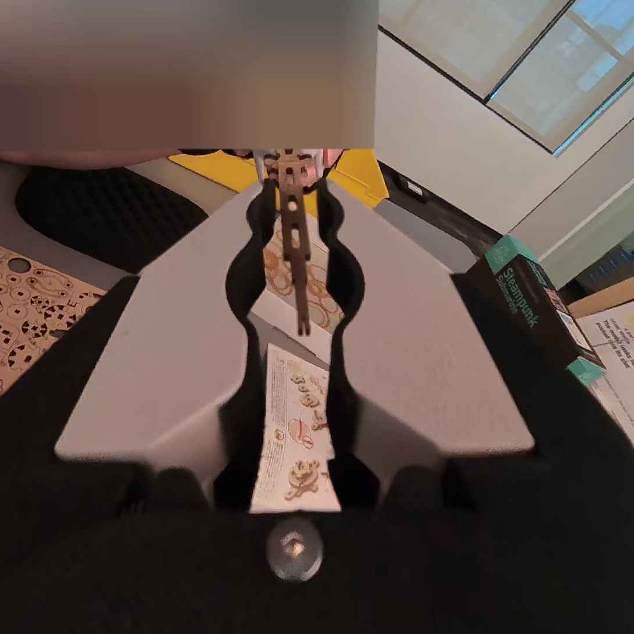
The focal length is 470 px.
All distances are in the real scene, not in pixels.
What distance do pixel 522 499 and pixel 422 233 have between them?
2.819ft

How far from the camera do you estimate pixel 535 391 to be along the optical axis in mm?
76

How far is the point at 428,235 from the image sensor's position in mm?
895

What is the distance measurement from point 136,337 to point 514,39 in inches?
134.70

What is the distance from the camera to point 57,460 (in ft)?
0.221

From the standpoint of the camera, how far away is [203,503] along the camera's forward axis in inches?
2.51

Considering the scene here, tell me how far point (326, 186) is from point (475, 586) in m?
0.097

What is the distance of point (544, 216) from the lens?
350.9cm

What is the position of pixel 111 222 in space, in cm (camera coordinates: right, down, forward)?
(-19.2, -9.1, 42.1)

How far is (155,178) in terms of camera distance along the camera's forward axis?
20.50 inches

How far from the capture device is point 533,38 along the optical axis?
8.887ft

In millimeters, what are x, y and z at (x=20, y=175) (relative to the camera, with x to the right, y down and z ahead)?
(-276, -134, 410)

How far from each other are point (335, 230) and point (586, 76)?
3.695 meters

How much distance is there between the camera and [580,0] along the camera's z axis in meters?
2.564

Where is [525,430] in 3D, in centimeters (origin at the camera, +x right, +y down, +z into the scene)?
(2.9, 1.5, 7.2)

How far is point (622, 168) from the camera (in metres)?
3.062
